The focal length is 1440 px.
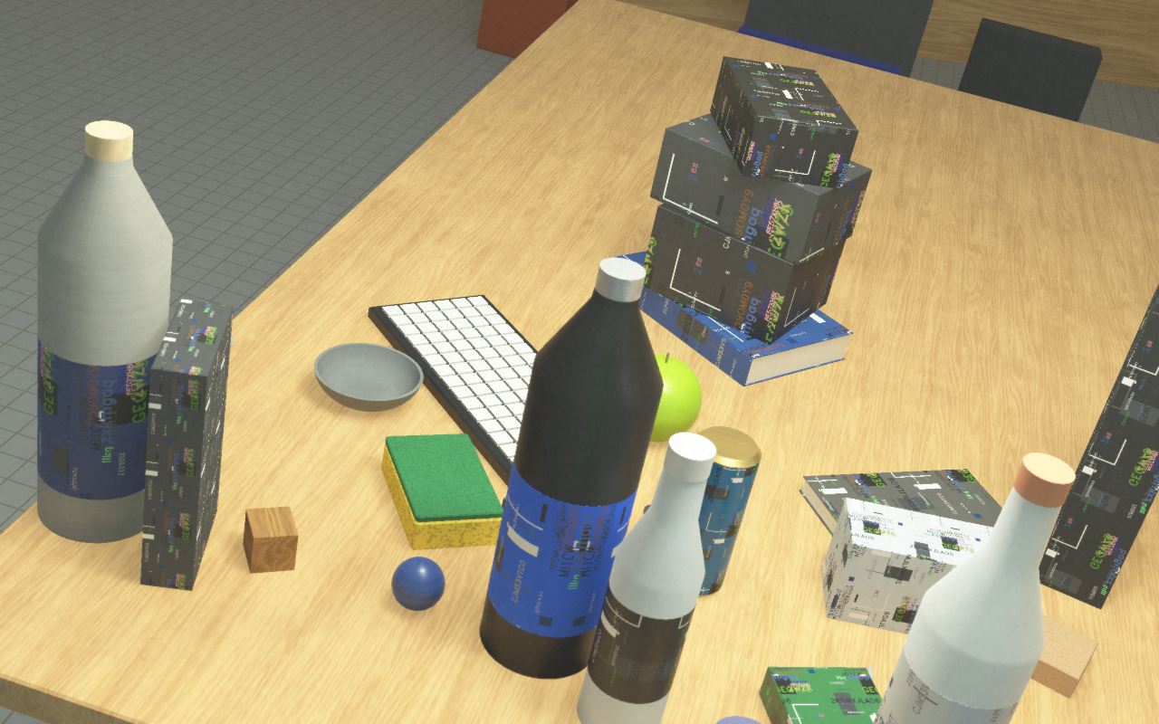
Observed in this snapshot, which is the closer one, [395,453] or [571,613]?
[571,613]

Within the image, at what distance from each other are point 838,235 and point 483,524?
0.547 m

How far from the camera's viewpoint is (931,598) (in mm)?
873

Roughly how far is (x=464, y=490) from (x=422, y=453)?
56 millimetres

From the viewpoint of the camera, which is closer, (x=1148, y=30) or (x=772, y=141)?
(x=772, y=141)

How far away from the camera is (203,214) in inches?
113.34

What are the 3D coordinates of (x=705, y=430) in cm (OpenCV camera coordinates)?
(9.7, 5.3, 110.6)

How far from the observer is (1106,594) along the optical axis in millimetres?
1226

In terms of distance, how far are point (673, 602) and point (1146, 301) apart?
3.795ft

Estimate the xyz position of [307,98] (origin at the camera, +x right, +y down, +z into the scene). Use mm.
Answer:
(-666, -646, 3518)

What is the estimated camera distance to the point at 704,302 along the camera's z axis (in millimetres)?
1493

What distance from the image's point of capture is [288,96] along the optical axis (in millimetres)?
3504

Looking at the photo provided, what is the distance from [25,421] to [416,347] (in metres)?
1.074

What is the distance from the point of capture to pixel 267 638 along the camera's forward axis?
1012mm

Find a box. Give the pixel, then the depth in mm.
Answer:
(891, 562), 1121 mm

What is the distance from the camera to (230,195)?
9.762ft

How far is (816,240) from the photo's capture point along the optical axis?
142.8 centimetres

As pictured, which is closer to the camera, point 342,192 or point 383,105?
point 342,192
